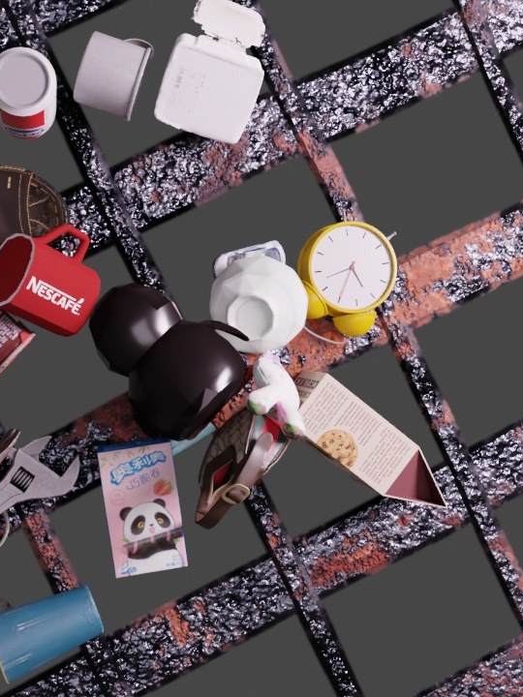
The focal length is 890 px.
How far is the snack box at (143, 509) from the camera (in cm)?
103.9
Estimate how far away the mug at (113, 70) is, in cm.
101.1
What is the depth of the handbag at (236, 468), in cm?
98.8
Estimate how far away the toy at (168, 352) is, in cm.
98.2
